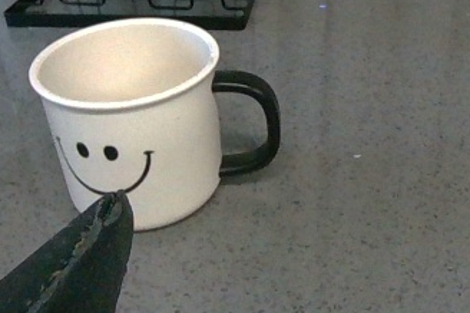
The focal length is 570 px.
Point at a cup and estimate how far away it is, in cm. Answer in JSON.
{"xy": [128, 88], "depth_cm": 33.6}
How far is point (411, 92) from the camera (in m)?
0.422
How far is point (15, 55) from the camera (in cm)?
47.1
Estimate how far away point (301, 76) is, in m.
0.442
